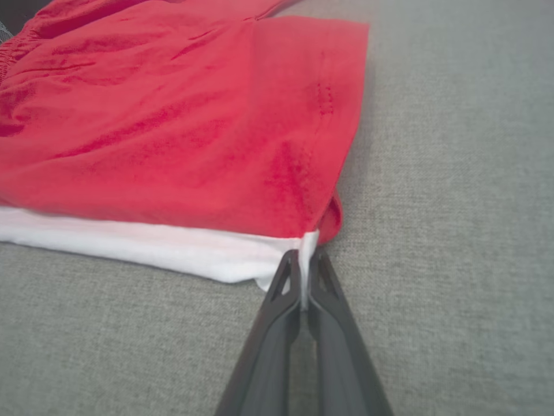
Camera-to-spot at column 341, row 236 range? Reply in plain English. The distance from the camera to the spot at column 341, row 236 is 99 millimeters.
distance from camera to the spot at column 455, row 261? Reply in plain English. The camera sees the spot at column 455, row 261 at a depth of 82 millimeters.
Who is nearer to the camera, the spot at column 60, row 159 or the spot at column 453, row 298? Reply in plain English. Out of the spot at column 60, row 159 and the spot at column 453, row 298, closest to the camera is the spot at column 453, row 298.
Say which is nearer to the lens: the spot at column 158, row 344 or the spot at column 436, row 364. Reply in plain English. Comparing the spot at column 158, row 344 and the spot at column 436, row 364, the smaller distance from the camera belongs to the spot at column 436, row 364.
